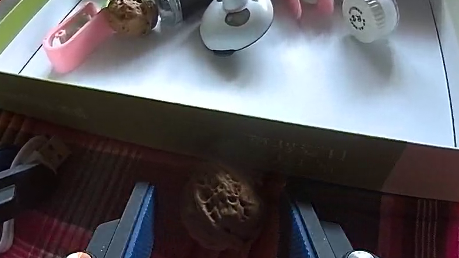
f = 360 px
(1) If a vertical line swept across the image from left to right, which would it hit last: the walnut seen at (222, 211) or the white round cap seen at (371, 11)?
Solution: the white round cap
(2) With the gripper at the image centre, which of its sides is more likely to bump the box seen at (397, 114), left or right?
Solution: right
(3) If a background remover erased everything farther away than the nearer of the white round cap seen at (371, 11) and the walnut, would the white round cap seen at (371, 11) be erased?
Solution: yes
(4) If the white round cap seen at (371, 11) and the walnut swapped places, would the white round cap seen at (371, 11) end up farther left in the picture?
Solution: yes
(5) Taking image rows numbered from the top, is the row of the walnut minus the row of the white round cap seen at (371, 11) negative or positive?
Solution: positive
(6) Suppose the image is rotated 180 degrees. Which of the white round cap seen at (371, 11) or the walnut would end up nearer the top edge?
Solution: the walnut
